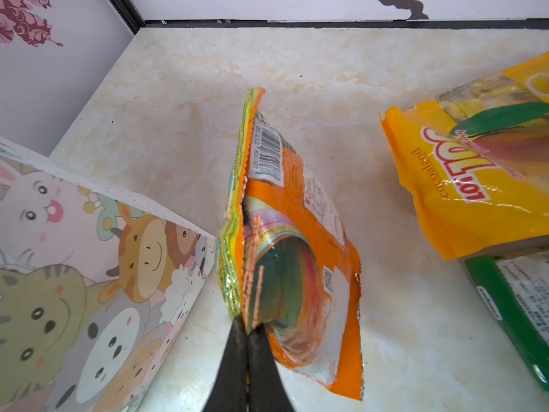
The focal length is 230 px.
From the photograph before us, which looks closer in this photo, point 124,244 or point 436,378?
point 124,244

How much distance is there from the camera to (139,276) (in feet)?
0.505

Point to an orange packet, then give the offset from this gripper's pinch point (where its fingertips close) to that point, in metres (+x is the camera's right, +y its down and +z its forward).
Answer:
[287, 228], offset (0.018, -0.037, 0.008)

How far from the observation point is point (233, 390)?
61 mm

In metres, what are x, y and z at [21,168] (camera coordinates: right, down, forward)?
(-0.108, -0.015, 0.085)

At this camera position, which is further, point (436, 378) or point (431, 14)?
point (431, 14)

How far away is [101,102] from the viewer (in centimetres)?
45.9

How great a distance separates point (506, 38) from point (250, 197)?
388 mm

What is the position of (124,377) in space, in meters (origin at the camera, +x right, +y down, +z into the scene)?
(-0.112, 0.120, 0.165)

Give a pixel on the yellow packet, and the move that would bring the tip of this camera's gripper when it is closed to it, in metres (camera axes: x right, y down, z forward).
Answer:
(483, 171), offset (0.160, -0.070, 0.088)

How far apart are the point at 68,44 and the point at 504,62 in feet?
2.521

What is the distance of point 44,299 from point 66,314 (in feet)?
0.053

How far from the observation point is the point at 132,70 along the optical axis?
0.469 m

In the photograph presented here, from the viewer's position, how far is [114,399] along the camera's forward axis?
16.4cm

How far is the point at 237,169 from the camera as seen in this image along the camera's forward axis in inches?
4.15

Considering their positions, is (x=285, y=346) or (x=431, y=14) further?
(x=431, y=14)

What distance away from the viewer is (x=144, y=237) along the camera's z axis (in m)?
0.155

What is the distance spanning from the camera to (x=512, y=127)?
20.1 centimetres

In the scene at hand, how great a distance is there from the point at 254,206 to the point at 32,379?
12.7 cm
